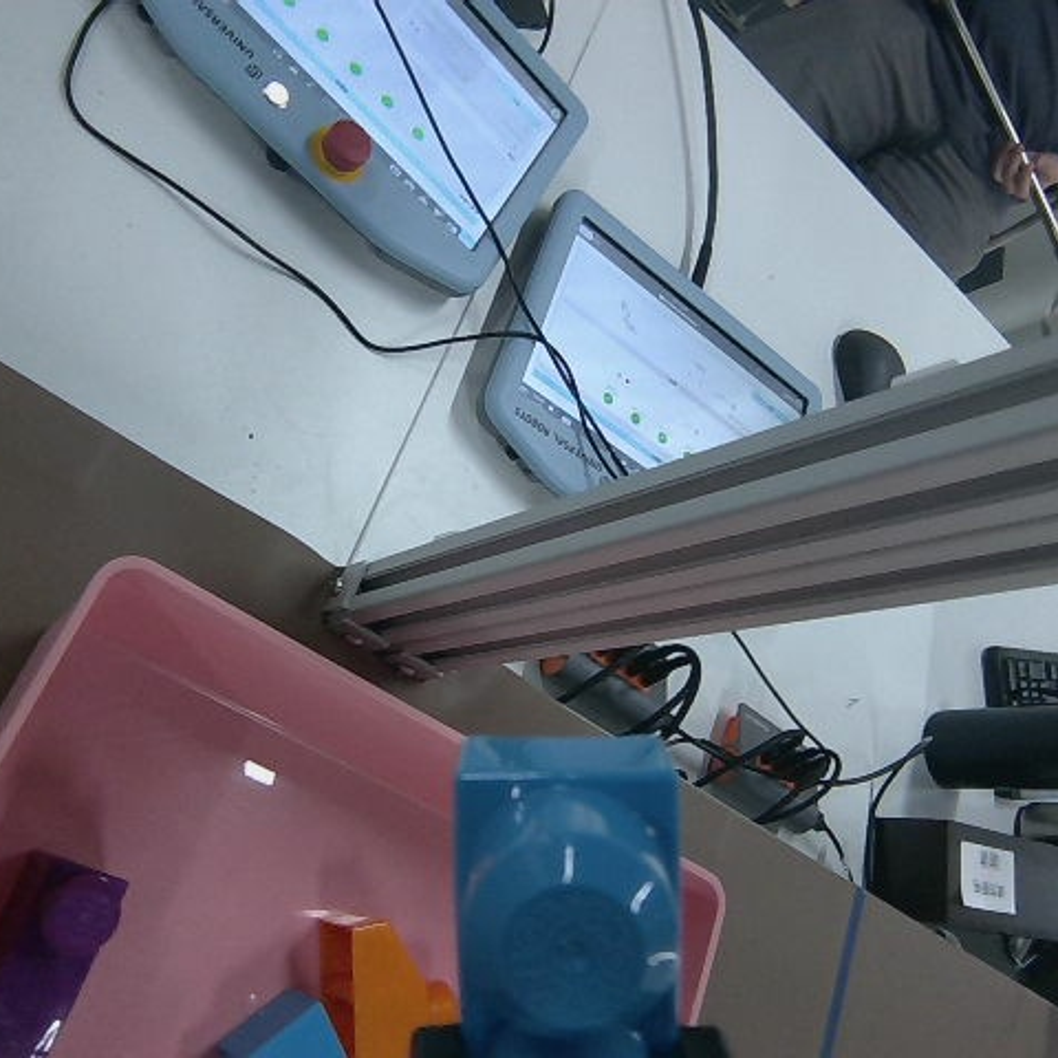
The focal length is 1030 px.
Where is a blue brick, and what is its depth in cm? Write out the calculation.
Position in the image: (567, 904)
Endpoints: (457, 897), (679, 897)
Size in pixels = 679 - 457 = 222 px
Real size ≈ 3.2 cm
Depth = focal length * real size / size in pixels = 1030 * 3.2 / 222 = 14.8 cm
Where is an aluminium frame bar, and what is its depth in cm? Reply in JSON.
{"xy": [785, 516], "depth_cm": 28.3}
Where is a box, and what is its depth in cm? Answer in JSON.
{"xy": [144, 726], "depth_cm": 43.8}
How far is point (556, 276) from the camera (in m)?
0.74
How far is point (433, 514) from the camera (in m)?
0.68
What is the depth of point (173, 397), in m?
0.59
